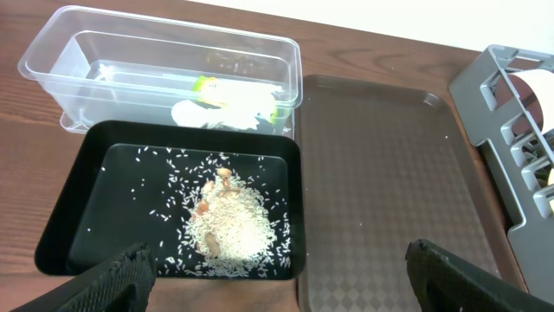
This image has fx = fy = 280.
claw tip to the black tray near [100, 220] distance	32 cm
TCP to the brown serving tray near [393, 187] along tool axis	29 cm
lateral correction for the brown serving tray near [393, 187]	Right 17 cm
